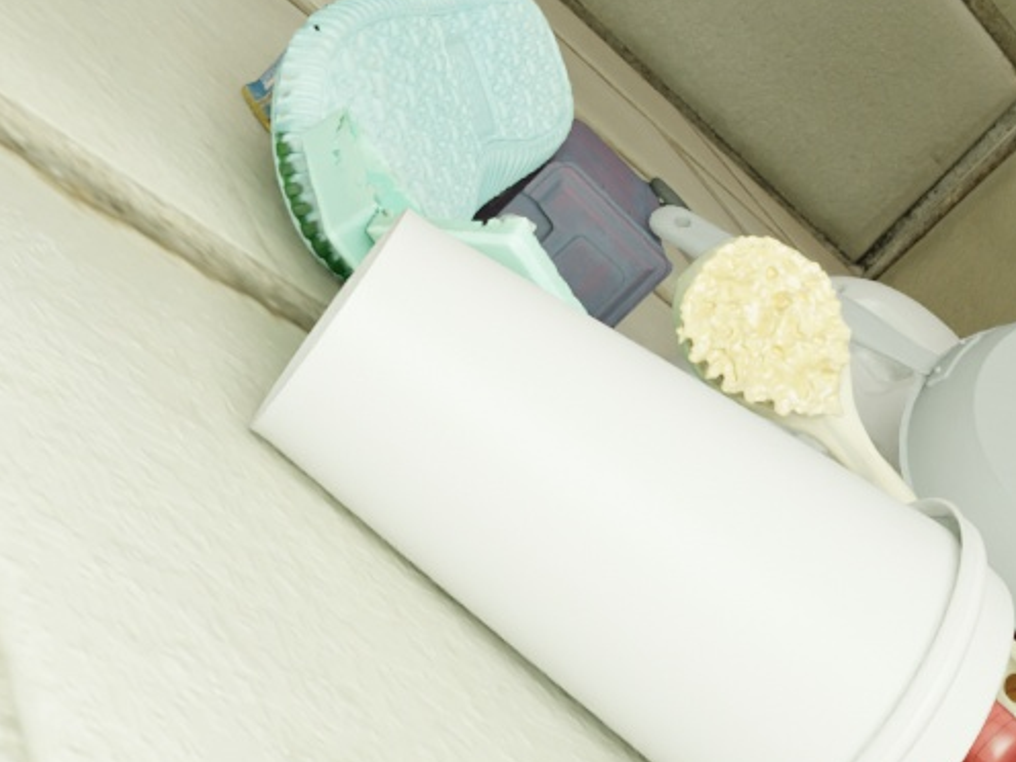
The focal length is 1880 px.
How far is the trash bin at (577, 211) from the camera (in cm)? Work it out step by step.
Opposite edges: (531, 172), (660, 284)
True span ≈ 9.0 cm
Span in the image = sqrt((660 - 531)^2 + (284 - 172)^2) = 171 px
Depth = focal length * true span / span in the image = 1880 * 9.0 / 171 = 98.9 cm
